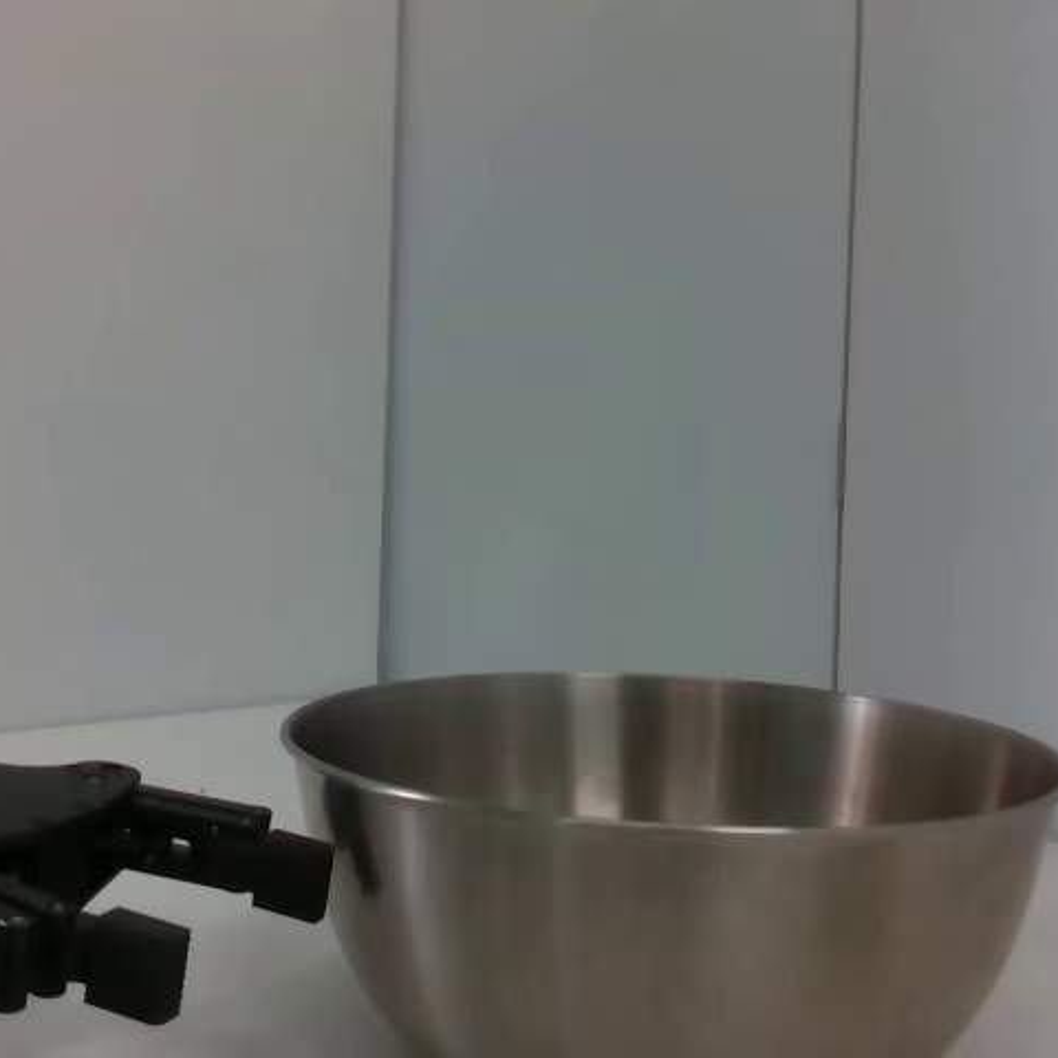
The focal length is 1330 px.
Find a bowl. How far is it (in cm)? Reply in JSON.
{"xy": [591, 865], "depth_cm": 28.6}
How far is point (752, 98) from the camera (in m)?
0.741
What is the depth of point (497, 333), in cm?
88.8
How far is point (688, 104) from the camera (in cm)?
77.0
